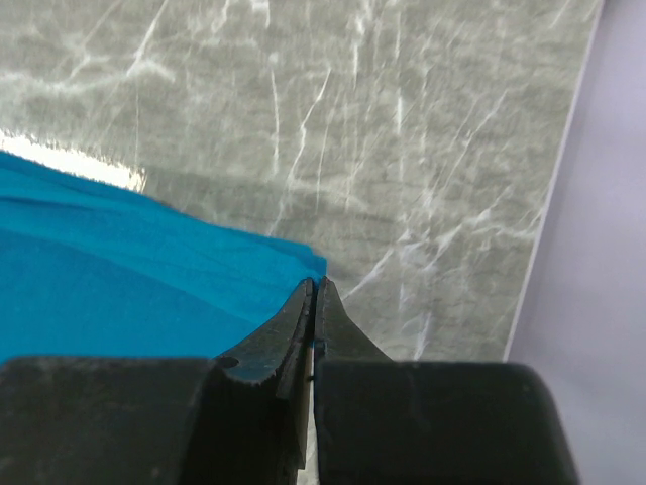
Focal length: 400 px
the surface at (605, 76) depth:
0.255 m
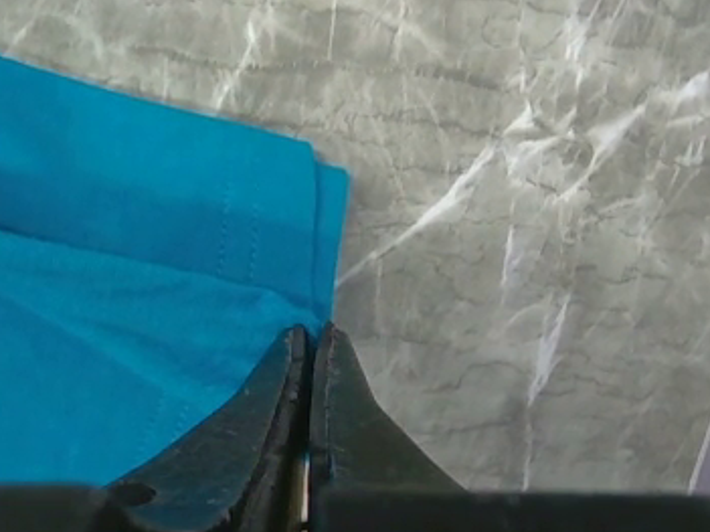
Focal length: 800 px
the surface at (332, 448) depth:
0.090 m
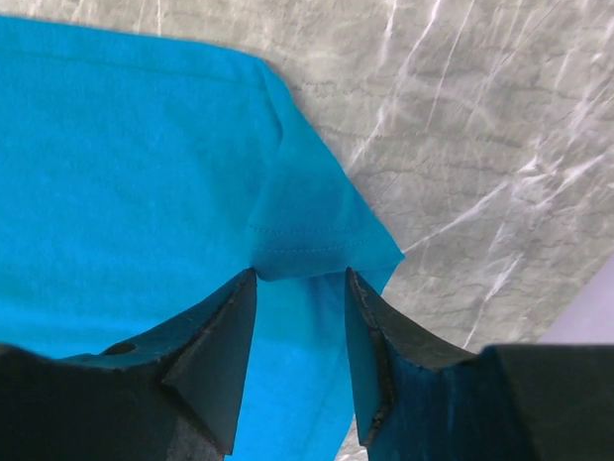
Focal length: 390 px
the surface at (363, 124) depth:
0.147 m
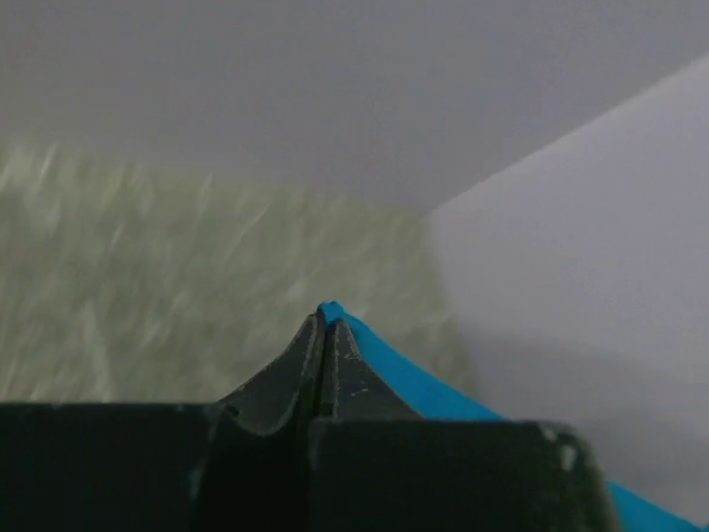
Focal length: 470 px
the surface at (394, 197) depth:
0.845 m
